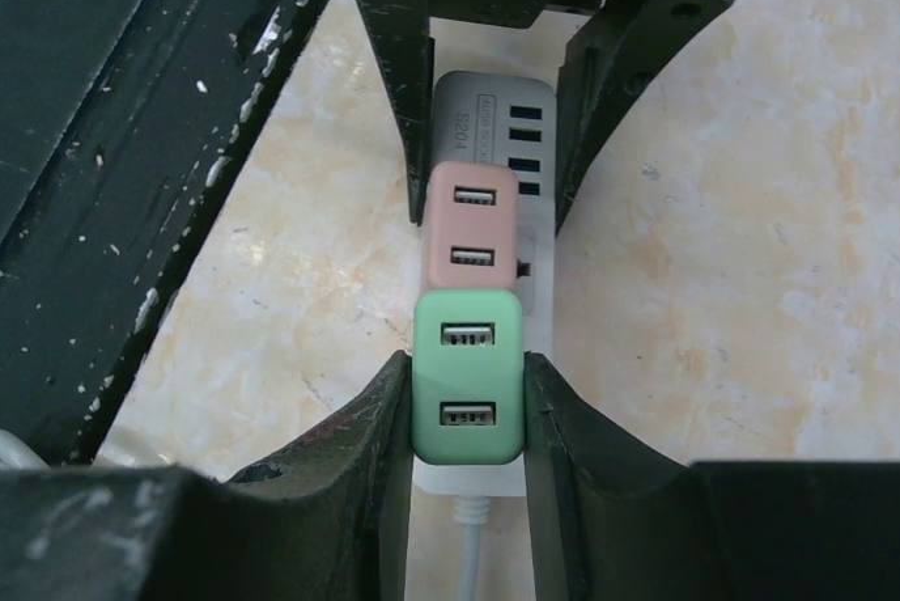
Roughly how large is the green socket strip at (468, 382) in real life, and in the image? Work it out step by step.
Physical span ≈ 3.9 cm
Endpoints: (468, 290), (468, 464)
Apparent span = 464 − 290 = 174 px
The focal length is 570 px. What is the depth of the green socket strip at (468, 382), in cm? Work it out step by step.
Depth = focal length × physical span ÷ apparent span = 570 × 3.9 ÷ 174 = 12.8 cm
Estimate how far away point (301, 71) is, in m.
0.250
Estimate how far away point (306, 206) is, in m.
0.239
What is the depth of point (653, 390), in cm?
23.5
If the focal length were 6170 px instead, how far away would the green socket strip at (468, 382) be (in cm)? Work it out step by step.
Depth = focal length × physical span ÷ apparent span = 6170 × 3.9 ÷ 174 = 138.3 cm
